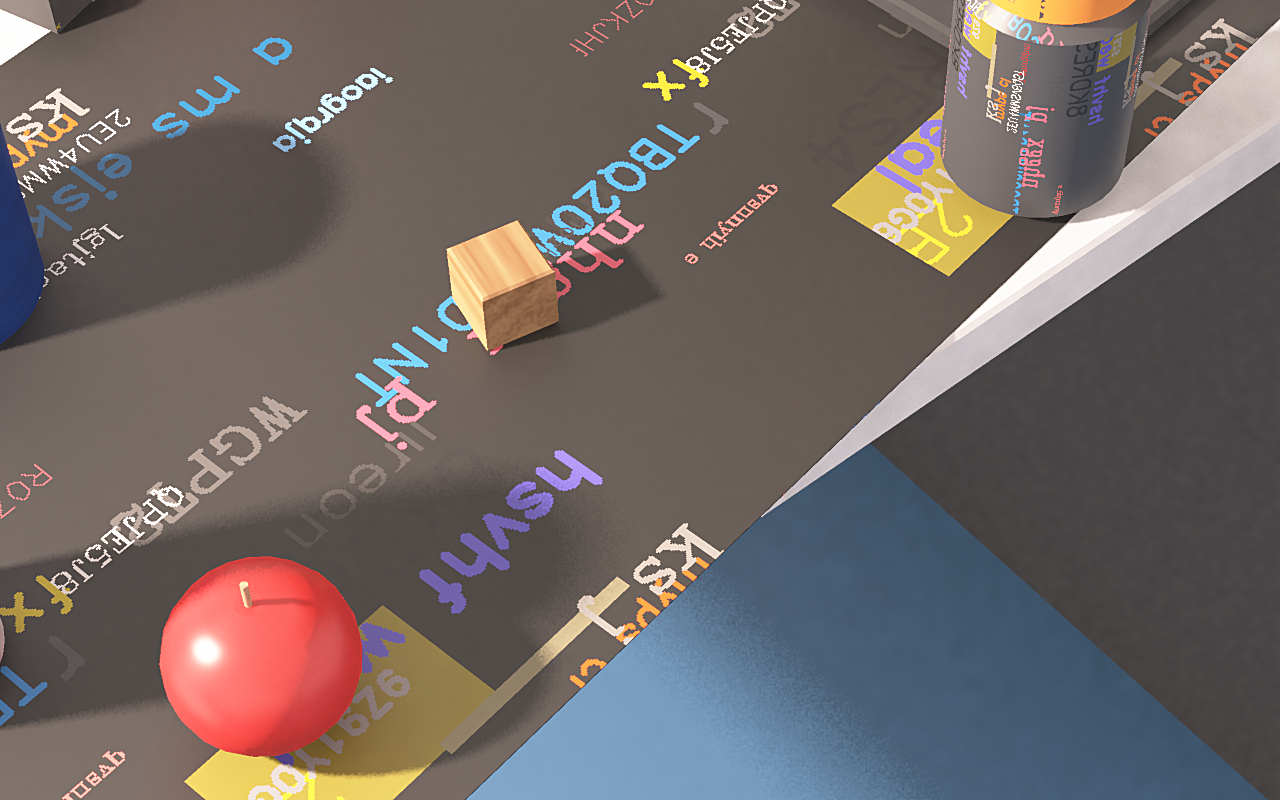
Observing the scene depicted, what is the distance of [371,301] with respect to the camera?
2.961 feet

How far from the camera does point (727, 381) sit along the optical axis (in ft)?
2.87

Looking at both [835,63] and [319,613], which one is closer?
[319,613]

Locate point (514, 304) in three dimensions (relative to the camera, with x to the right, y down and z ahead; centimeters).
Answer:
(-4.3, -3.3, 87.5)

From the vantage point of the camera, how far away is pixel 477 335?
89.0cm

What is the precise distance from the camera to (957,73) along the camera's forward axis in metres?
0.89

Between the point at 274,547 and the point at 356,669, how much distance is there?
81mm

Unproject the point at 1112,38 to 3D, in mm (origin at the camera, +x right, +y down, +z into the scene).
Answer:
(157, -120, 850)

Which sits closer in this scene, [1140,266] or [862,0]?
[862,0]

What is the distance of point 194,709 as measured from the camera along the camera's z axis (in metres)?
0.76

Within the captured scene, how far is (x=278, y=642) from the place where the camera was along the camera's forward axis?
74.9 centimetres

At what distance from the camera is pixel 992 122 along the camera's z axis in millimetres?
884

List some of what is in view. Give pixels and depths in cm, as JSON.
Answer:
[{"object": "cube", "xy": [503, 285], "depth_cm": 86.8}]

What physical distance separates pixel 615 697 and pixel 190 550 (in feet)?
3.12

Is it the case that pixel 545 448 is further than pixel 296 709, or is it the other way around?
pixel 545 448

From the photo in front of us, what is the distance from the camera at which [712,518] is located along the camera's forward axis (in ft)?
2.75

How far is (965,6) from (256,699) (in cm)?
33.4

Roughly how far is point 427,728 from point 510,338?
15.7cm
